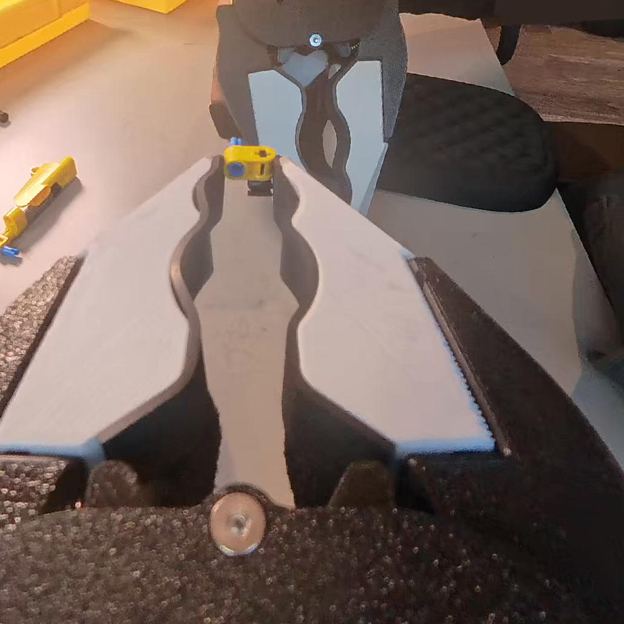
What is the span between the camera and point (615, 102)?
175.7 centimetres

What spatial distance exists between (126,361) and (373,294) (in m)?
0.044

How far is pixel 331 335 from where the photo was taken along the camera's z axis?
8.3 centimetres

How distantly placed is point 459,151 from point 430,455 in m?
0.278

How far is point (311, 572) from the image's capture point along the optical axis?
0.180 feet

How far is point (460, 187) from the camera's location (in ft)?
0.989

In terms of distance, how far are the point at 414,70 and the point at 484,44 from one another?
9.8 cm

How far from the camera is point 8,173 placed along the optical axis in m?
0.271

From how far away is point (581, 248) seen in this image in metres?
0.302

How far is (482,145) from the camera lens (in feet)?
1.032

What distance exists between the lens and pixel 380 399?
0.075 meters

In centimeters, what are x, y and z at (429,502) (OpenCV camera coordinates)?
(1.4, 2.1, 6.7)

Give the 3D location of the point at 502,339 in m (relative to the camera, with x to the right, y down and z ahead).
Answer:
(0.030, 0.003, 0.086)

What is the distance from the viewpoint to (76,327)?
7.8 cm

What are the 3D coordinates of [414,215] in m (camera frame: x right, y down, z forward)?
(0.061, -0.063, 0.300)
